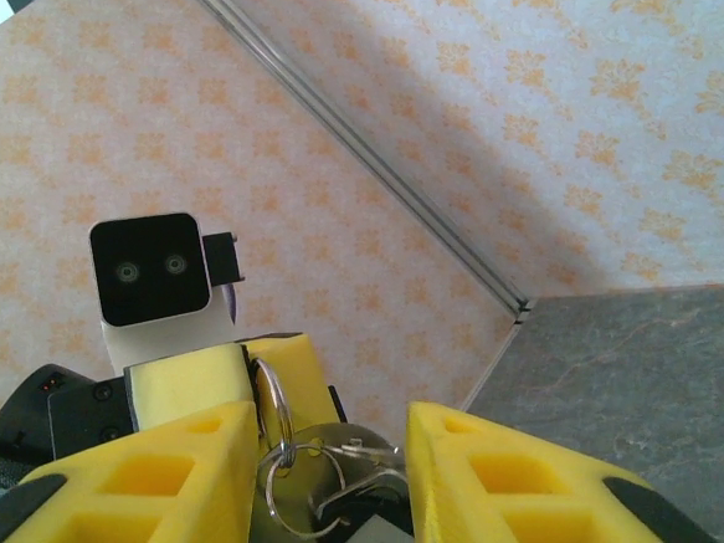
Q1. Tell me the along-axis distance from the gripper's tips to the key at pixel (352,450). Measure in cm.
A1. Something like 2.2 centimeters.

Q2. In the wrist camera image, what side-to-side and up-down translation aligns the tool tip with the key at pixel (352,450)? Measure in cm.
A2. 0.5 centimeters to the right and 3.3 centimeters down in the gripper's own frame.

